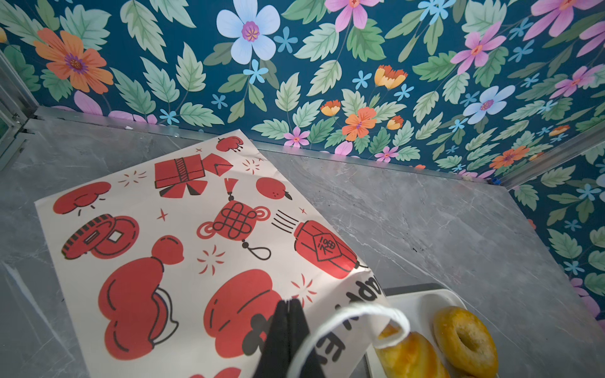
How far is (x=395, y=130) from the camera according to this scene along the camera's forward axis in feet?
1.583

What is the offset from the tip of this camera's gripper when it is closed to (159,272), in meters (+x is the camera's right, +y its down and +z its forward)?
(-0.088, 0.000, 0.049)

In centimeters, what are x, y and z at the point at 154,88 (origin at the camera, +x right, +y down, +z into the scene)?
(-23.0, -16.4, 35.6)

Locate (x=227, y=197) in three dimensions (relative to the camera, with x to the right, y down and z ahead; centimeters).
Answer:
(-5.7, 0.5, 19.2)

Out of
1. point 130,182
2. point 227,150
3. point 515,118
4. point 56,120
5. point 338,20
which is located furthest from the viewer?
point 515,118

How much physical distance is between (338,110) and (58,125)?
0.481 meters

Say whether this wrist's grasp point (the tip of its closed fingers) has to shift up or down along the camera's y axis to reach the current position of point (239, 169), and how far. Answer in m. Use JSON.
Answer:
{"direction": "up", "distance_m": 0.072}

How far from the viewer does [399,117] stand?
17.86 inches

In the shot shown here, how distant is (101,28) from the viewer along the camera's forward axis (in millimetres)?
286

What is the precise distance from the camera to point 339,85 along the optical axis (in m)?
0.385

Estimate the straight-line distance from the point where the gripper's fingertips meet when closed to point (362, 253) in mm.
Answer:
319

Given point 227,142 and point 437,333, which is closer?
point 227,142

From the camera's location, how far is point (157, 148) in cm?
36.7

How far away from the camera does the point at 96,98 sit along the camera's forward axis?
14.25 inches

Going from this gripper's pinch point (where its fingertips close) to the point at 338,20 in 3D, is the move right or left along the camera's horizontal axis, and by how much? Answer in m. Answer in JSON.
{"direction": "right", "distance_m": 0.071}

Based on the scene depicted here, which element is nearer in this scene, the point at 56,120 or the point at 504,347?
the point at 56,120

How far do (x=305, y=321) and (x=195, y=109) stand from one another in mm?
412

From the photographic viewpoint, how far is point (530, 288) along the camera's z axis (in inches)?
18.11

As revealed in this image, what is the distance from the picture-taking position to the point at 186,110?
393 millimetres

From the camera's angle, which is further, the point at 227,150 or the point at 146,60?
the point at 146,60

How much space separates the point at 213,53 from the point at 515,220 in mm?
823

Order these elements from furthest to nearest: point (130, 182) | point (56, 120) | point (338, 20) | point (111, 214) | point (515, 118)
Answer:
point (515, 118) > point (56, 120) > point (338, 20) > point (130, 182) > point (111, 214)

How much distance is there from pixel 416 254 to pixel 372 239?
3.93 inches

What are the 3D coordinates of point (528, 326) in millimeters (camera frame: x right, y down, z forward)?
(465, 244, 408)

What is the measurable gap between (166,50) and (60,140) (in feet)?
0.693

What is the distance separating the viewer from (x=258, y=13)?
0.290m

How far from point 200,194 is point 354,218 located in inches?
12.13
